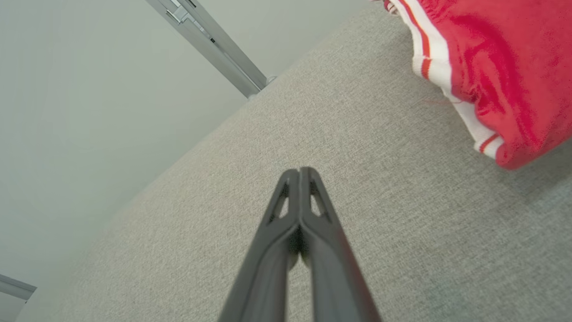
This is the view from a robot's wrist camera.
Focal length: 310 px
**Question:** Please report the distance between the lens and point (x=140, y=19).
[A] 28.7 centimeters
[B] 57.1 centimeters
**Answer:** [B]

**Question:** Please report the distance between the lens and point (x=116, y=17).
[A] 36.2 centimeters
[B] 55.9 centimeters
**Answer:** [B]

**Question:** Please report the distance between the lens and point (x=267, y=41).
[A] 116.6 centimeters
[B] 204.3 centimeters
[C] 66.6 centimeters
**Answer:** [C]

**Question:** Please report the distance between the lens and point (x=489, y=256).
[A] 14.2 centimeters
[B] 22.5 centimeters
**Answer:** [A]

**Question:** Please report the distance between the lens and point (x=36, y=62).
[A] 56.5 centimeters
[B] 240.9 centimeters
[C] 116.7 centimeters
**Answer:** [A]

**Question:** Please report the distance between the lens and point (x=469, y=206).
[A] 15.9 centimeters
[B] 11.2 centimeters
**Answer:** [A]

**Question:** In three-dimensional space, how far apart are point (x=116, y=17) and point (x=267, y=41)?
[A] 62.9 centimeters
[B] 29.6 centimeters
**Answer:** [B]

